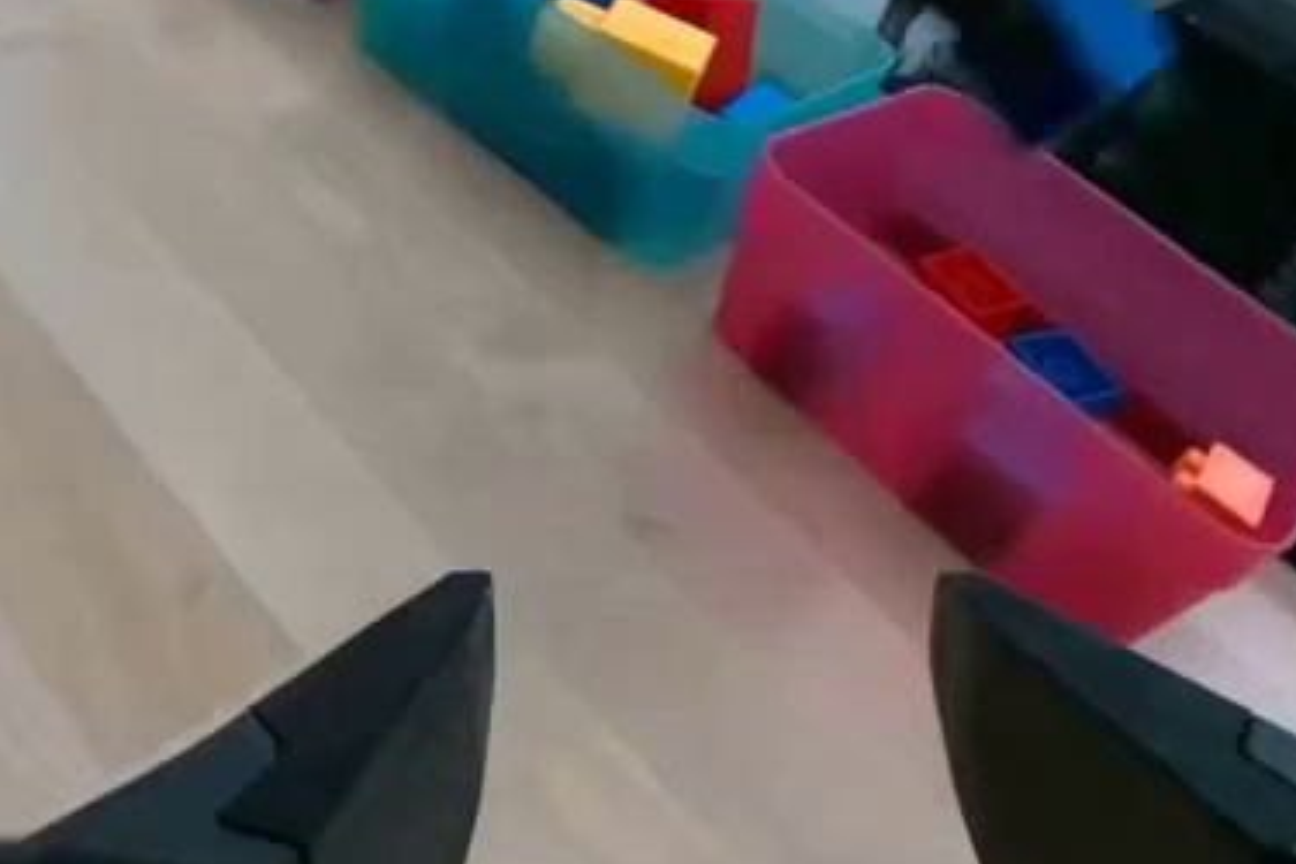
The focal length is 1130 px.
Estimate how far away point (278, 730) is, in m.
0.072
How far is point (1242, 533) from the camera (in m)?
0.307
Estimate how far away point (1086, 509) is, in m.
0.307
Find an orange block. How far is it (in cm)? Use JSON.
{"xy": [1218, 478], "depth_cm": 31.4}
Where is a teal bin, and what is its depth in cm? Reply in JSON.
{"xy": [644, 160], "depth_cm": 37.0}
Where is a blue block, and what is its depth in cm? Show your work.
Position in the image: (1059, 347)
Opposite edges: (1032, 333), (1112, 414)
Apparent size = √((1112 - 1032)² + (414 - 333)²) = 114 px
Physical size ≈ 4.0 cm
Distance = focal length · physical size / apparent size = 1130 · 4.0 / 114 = 39.6 cm
